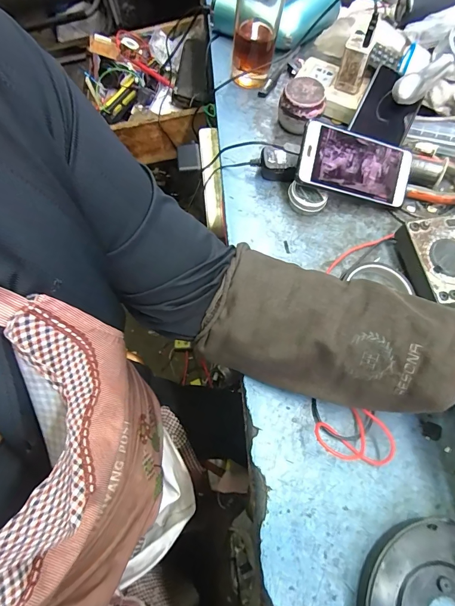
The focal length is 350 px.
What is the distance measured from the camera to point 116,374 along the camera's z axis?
318mm

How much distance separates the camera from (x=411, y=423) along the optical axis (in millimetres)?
367

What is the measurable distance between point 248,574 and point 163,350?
27.14 inches

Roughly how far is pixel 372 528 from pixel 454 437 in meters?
0.128

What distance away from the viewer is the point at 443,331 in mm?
274

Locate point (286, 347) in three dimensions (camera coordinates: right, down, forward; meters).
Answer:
(0.052, 0.040, 0.312)

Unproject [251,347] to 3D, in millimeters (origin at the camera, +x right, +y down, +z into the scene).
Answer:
(22, 41, 320)

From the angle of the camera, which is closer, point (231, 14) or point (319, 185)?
point (319, 185)

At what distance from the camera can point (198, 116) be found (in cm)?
65.0

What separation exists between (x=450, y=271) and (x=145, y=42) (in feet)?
2.639

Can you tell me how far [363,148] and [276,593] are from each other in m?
0.488

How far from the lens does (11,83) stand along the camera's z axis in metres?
0.192

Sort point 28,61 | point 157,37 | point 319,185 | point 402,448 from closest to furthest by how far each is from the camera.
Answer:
1. point 28,61
2. point 402,448
3. point 319,185
4. point 157,37

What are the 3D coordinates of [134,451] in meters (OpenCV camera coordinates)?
(-0.098, 0.157, 0.368)

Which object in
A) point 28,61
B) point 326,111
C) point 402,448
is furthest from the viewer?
point 326,111

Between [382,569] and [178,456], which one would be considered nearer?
[382,569]

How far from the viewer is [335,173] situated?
17.38 inches

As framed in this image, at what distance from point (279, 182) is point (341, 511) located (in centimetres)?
39.0

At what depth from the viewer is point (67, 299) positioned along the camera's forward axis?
0.242 metres

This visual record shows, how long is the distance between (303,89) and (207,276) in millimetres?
342

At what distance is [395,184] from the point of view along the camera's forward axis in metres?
0.462

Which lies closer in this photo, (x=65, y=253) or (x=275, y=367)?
(x=65, y=253)

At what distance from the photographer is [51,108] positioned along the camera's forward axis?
0.687ft
